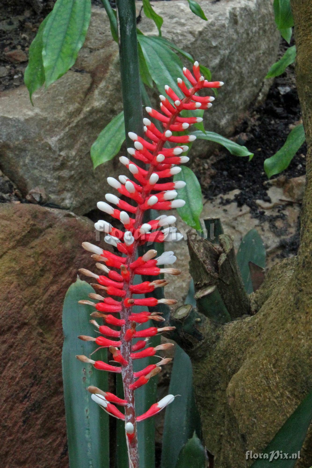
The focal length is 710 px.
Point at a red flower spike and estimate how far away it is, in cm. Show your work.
Position in the image: (133, 238)
Endpoints: (130, 463), (195, 61)
Apparent size = √((195 − 130)² + (463 − 61)²) = 407 px
Real size ≈ 36.4 cm
Distance from the camera = focal length × real size ÷ apparent size = 710 × 36.4 ÷ 407 = 63.5 cm
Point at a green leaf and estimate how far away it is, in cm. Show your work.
Position in the image: (36, 62)
Endpoints: (31, 103), (49, 13)
Apparent size = √((49 − 31)² + (103 − 13)²) = 92 px
Real size ≈ 11.0 cm
Distance from the camera = focal length × real size ÷ apparent size = 710 × 11.0 ÷ 92 = 84.9 cm
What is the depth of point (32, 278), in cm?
87.7
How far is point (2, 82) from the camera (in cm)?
105.2
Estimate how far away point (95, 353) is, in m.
0.794
